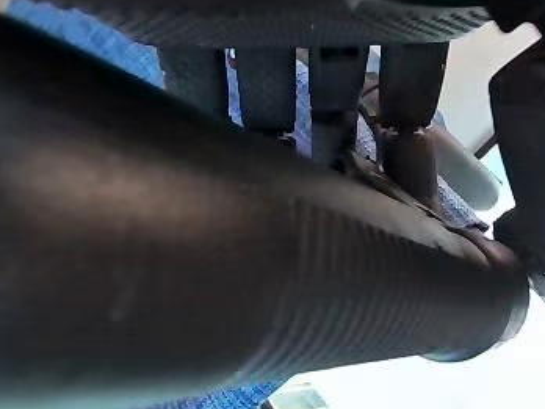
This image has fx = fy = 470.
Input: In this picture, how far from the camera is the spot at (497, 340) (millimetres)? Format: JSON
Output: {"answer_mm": 101}
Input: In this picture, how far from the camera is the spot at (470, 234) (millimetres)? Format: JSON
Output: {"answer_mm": 97}
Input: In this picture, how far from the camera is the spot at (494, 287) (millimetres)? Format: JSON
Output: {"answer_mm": 92}
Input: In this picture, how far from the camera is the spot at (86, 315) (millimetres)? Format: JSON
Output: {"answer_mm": 46}
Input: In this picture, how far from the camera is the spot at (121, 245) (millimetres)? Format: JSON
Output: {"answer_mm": 48}
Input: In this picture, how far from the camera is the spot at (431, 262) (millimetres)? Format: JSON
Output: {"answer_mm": 81}
